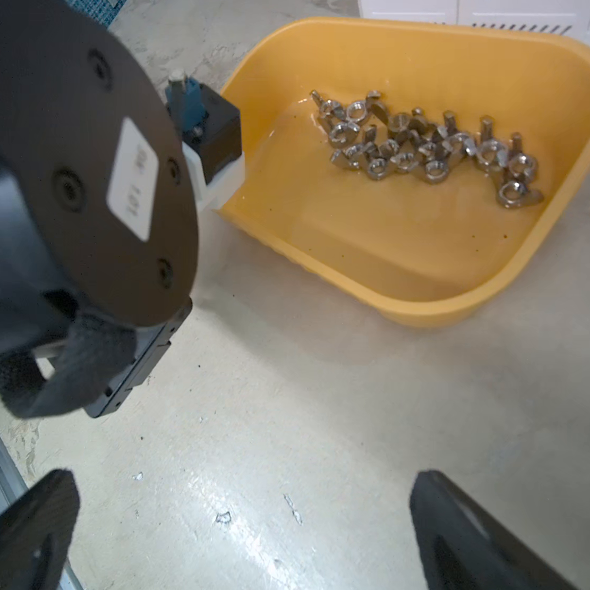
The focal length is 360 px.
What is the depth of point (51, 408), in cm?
7.6
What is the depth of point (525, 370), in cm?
19.8
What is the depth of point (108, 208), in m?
0.066
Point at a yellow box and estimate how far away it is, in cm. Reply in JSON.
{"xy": [421, 247], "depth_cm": 24.7}
